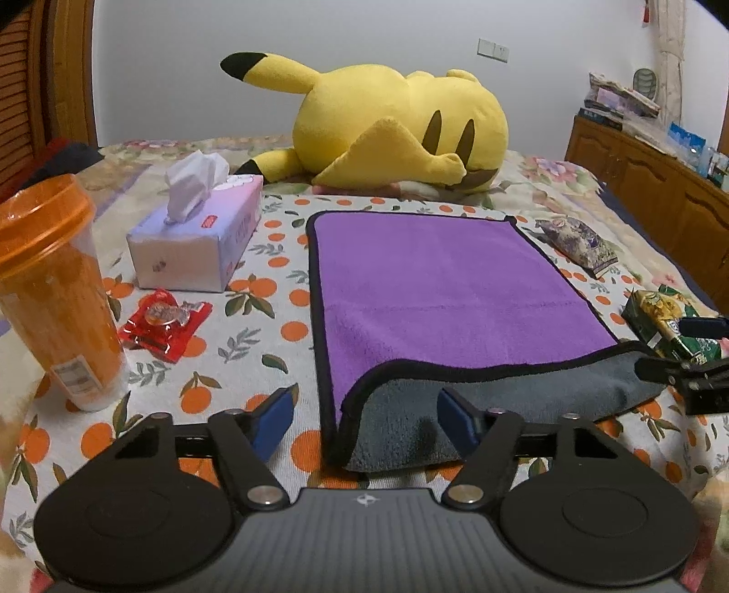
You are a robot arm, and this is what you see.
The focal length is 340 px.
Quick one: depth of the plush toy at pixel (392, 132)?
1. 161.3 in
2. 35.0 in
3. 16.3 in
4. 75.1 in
3.
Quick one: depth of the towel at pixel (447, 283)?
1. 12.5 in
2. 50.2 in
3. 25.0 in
1.
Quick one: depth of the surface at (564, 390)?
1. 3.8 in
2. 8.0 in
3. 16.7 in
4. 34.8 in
2.
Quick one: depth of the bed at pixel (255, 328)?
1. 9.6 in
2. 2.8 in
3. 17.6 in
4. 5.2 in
1.
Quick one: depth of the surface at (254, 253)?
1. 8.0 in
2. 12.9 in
2.
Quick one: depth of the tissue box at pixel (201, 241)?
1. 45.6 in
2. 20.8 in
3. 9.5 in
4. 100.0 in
3.
